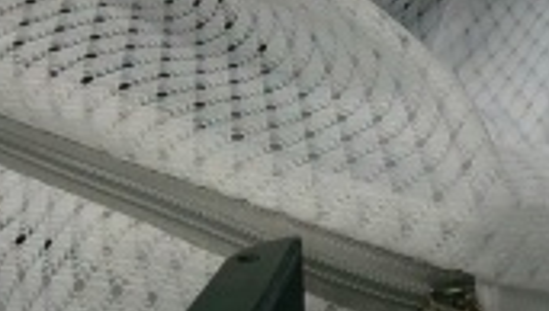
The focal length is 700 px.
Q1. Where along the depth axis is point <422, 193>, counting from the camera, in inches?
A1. 5.0 in

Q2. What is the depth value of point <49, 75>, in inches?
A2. 6.7 in

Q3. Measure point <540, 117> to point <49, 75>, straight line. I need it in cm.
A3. 12.9 cm

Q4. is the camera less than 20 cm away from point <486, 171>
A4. Yes

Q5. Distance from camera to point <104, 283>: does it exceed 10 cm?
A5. Yes

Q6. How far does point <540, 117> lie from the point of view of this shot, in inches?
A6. 7.8 in

